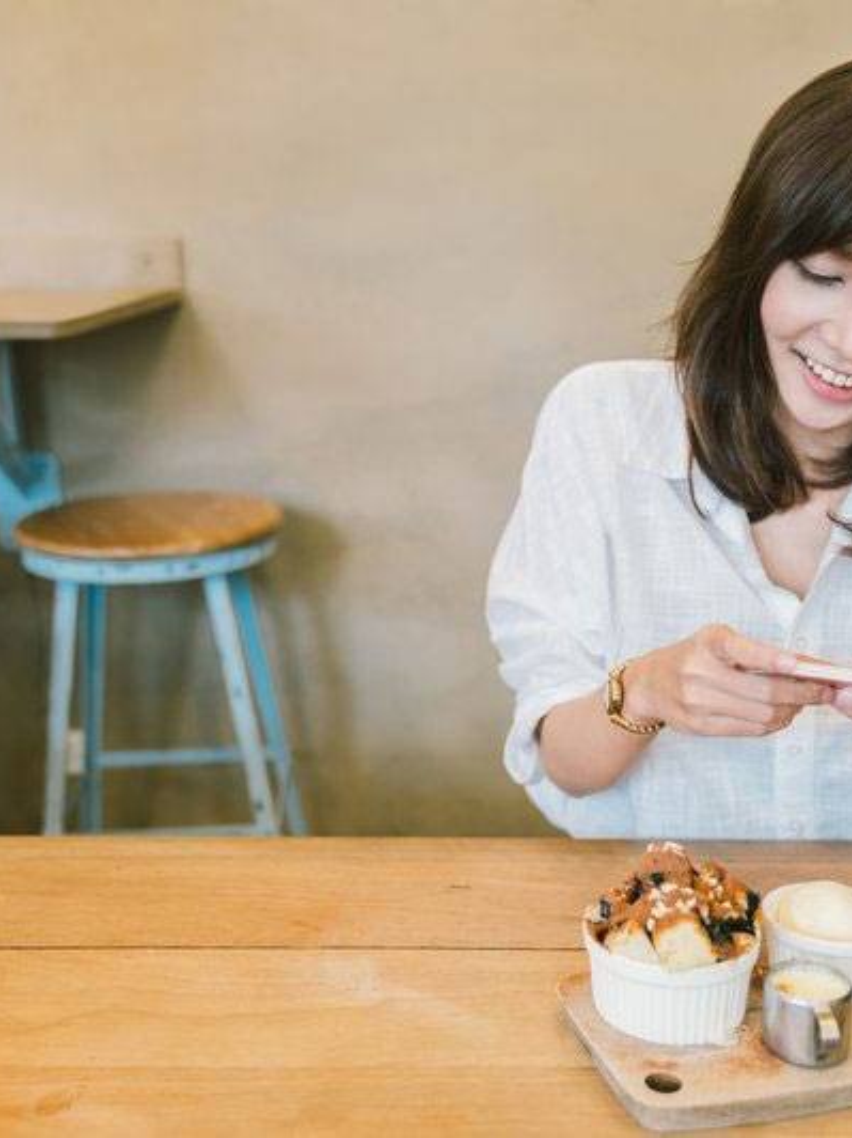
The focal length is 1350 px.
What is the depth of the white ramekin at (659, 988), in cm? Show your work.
Edge pixels: (588, 985), (749, 995)
Real size ≈ 10.8 cm
Size in pixels = √((749 − 588)² + (995 − 985)²) = 161 px
Depth = focal length × real size / size in pixels = 1350 × 10.8 / 161 = 90.6 cm
